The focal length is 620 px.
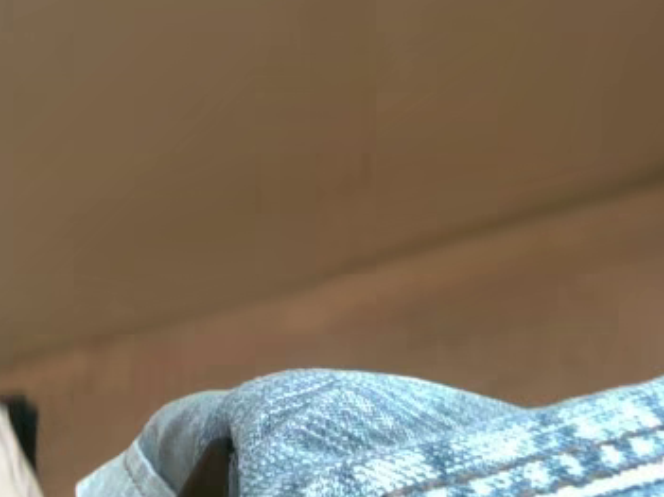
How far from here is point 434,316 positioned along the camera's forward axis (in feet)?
2.940

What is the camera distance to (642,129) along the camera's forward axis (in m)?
1.030

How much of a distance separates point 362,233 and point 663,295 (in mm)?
437

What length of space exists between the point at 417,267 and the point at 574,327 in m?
0.234

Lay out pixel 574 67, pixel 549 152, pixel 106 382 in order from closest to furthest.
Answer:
pixel 106 382
pixel 574 67
pixel 549 152

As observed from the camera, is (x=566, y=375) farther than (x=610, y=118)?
No

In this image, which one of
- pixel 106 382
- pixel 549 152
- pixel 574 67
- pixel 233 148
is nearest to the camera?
pixel 233 148

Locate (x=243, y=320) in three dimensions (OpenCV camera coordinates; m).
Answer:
(-0.131, 0.104, 0.886)

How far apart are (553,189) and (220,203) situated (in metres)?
0.565

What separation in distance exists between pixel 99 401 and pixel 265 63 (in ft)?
1.563

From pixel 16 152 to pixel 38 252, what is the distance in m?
0.143

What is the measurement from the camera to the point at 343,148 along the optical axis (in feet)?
2.592

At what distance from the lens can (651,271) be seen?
973mm

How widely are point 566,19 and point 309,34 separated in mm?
351

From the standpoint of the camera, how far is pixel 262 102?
693 millimetres

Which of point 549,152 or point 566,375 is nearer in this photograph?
point 566,375

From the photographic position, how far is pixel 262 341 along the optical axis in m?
0.856

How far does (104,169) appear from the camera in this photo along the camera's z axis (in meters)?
0.664

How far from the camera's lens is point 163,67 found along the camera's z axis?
61.7cm

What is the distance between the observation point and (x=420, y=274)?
0.962m

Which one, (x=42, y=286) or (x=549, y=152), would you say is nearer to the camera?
(x=42, y=286)

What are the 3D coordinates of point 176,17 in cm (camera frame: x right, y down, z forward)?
(-15.3, -22.7, 58.9)

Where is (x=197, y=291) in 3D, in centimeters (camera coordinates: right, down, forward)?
(-19.1, 6.1, 85.2)
